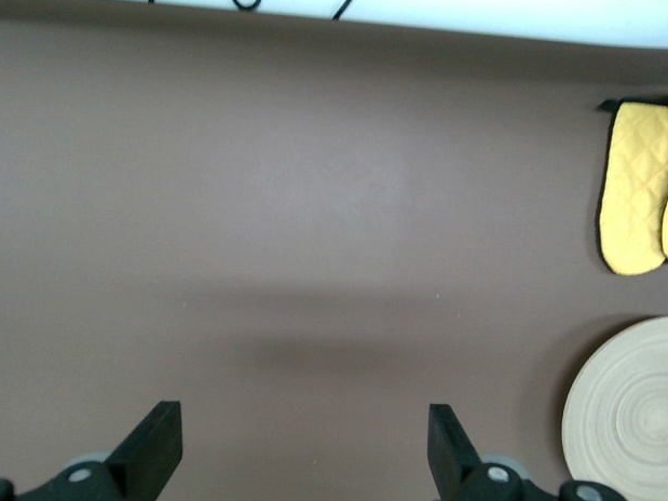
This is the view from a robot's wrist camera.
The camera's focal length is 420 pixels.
<question>Say the depth of pixel (29, 335). I need it in millimeters.</question>
<answer>555 mm</answer>
<question>What depth would a depth sensor at the camera report for pixel (435, 422) in millimeters?</question>
<answer>140 mm</answer>
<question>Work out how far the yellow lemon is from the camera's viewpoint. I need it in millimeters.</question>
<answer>Not in this picture</answer>
<question>Find the plate and give the pixel.</question>
<answer>(626, 410)</answer>
